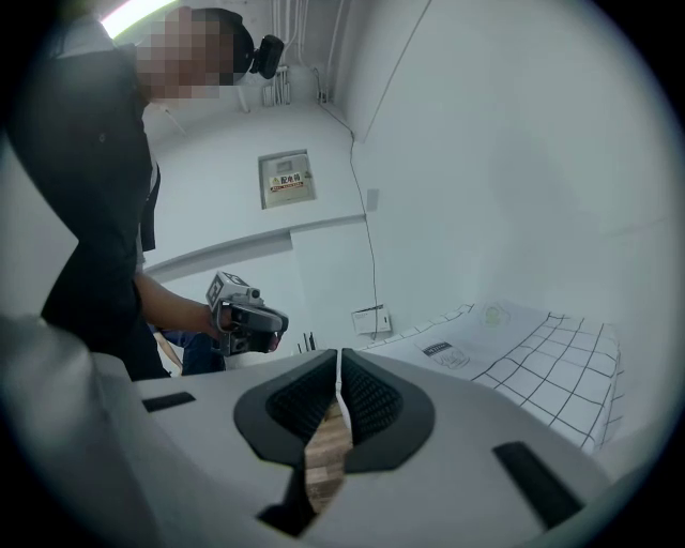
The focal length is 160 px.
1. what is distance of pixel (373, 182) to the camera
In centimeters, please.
126.1 cm.
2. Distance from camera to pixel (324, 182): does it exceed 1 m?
Yes.
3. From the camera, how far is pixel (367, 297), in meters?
1.451 m.
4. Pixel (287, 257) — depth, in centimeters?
143.2 cm.
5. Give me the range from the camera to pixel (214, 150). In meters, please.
1.174 m.
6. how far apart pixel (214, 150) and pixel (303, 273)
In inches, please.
64.4 in.
